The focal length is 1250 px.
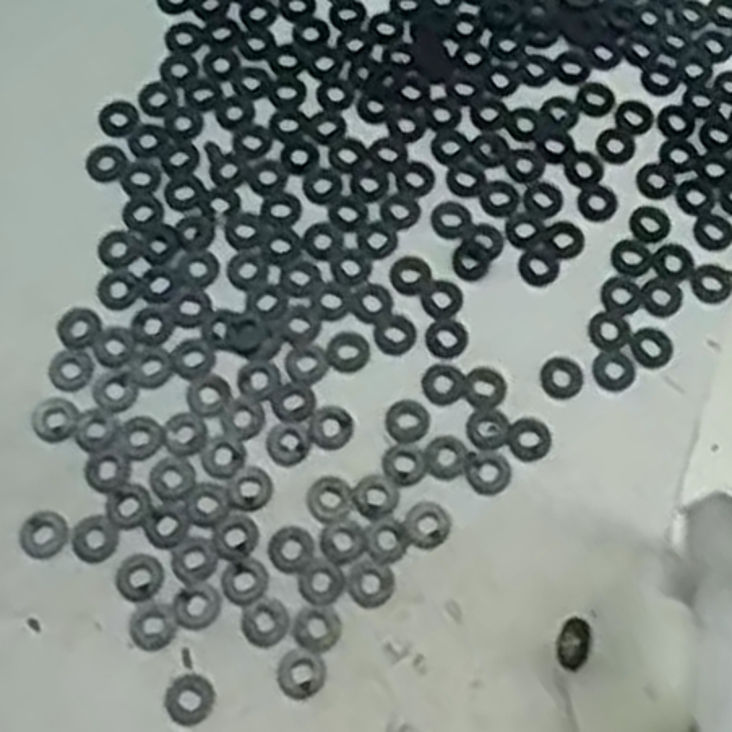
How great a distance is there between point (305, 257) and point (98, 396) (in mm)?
61

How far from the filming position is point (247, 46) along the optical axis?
0.336 m

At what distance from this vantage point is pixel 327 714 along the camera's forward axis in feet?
0.936

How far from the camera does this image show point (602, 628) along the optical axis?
274 mm

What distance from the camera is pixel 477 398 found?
12.08 inches

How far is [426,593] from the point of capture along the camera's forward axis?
294 millimetres

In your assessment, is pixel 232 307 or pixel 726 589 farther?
pixel 232 307

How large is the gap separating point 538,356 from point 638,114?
0.076 metres

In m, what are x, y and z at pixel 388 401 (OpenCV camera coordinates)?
(0.006, 0.008, 0.307)

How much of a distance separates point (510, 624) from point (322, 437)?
6.1 cm

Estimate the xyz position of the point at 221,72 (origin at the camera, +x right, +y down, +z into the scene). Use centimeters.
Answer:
(-3.9, -8.0, 33.5)

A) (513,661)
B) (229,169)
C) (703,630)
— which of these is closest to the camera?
(703,630)

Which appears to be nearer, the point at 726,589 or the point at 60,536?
the point at 726,589

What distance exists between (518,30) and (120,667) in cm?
19.2

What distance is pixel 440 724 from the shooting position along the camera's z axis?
11.20 inches

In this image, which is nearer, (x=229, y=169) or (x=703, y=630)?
(x=703, y=630)

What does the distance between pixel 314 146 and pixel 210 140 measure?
0.028 metres

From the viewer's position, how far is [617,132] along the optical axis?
1.078ft

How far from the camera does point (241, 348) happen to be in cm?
31.0

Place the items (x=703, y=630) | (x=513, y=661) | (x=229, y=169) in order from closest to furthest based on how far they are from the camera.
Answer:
(x=703, y=630), (x=513, y=661), (x=229, y=169)

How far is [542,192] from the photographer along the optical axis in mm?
323

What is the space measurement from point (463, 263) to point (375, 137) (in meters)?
0.043

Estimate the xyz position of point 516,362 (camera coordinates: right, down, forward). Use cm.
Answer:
(3.7, -0.1, 30.9)
